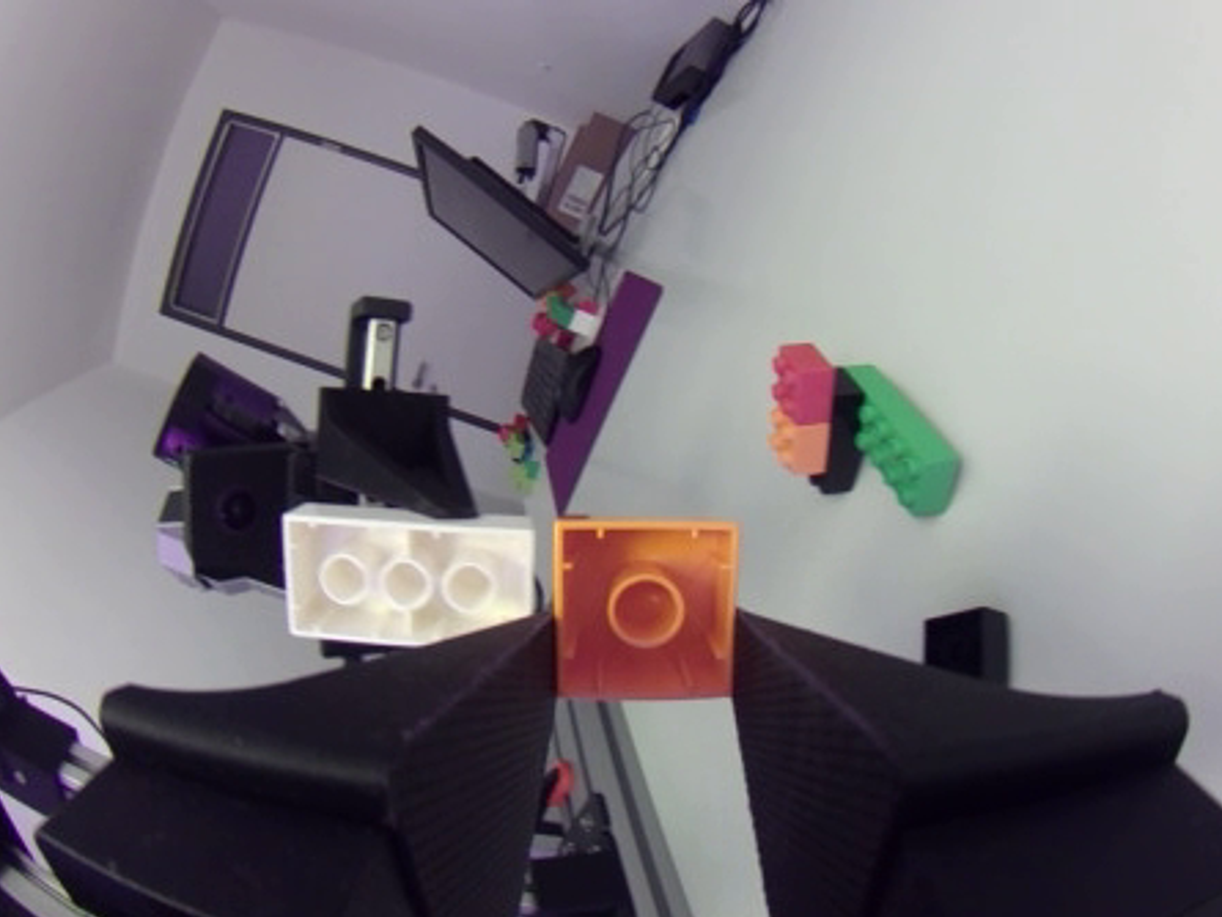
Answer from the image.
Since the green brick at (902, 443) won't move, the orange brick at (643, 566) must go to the right in the image to meet it.
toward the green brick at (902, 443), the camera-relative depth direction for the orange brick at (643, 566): farther
